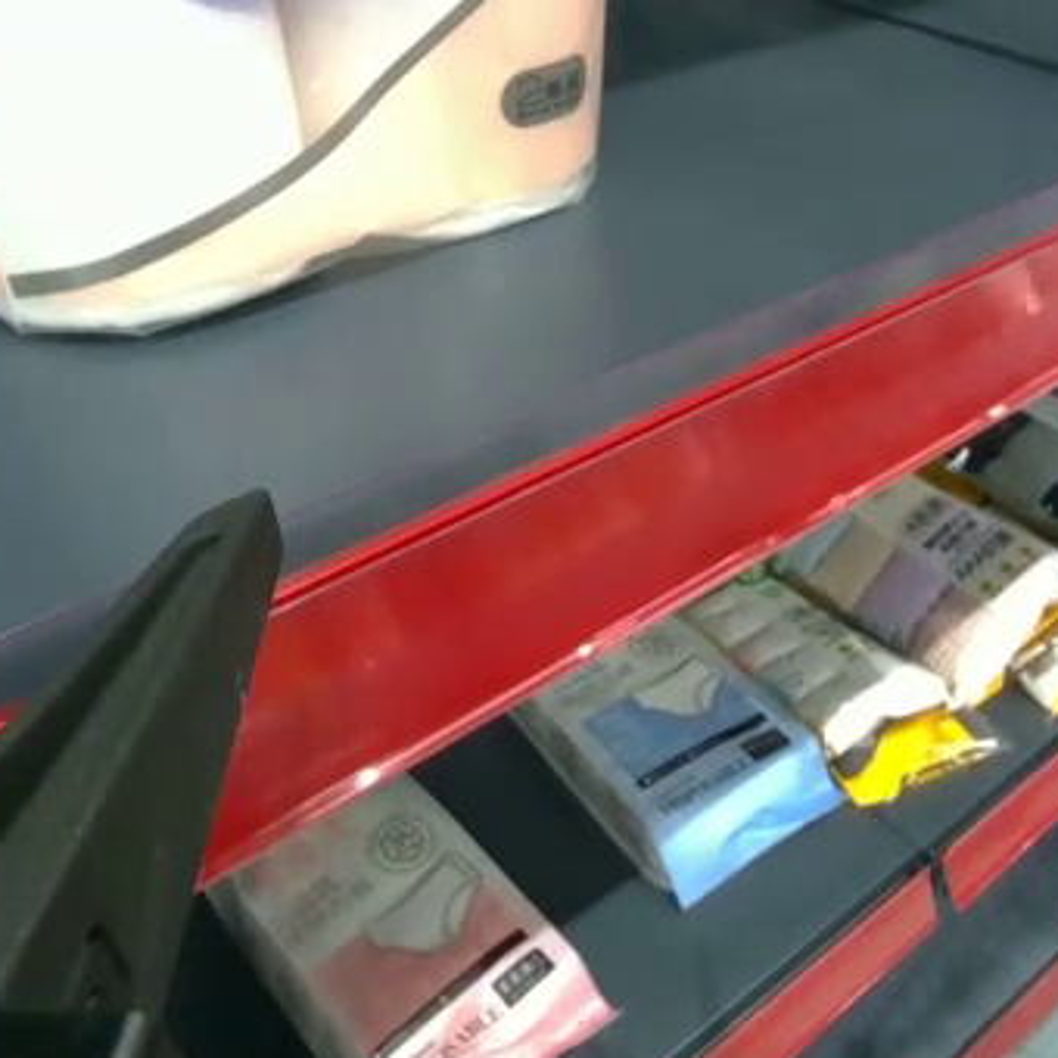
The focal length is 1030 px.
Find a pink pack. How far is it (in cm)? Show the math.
Location: (427, 978)
Edge pixels: (305, 1033), (515, 888)
Apparent span = √((515 − 305)² + (1033 − 888)²) = 255 px
Real span ≈ 12.4 cm
Distance from the camera = focal length × real span ÷ apparent span = 1030 × 12.4 ÷ 255 = 50.1 cm
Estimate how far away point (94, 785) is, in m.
0.082
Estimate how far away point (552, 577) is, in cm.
19.8
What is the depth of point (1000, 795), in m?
0.634
